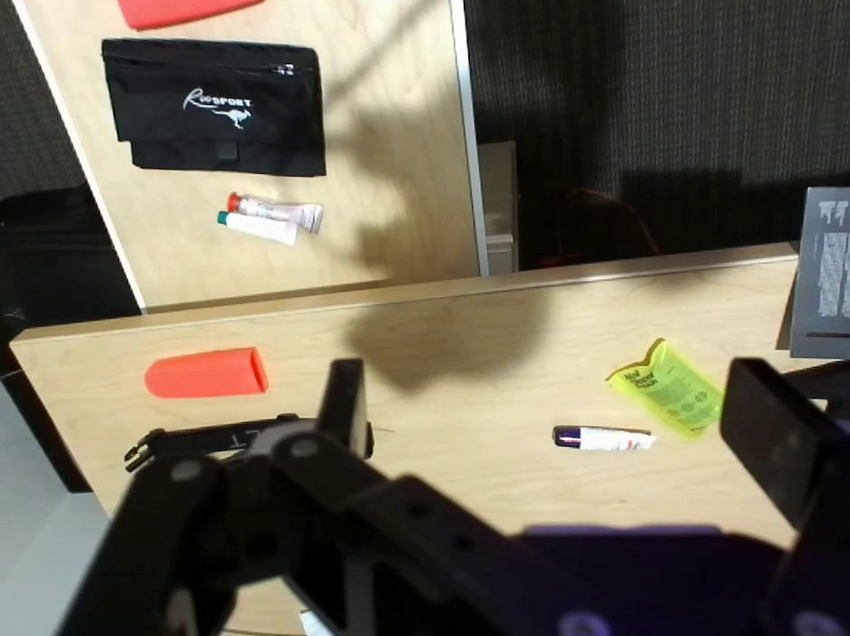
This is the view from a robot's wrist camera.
the black case located at [216, 102] width (real): 10.3 cm
approx. length of the black case located at [216, 102]: 16.9 cm
depth of the black case located at [216, 102]: 53.2 cm
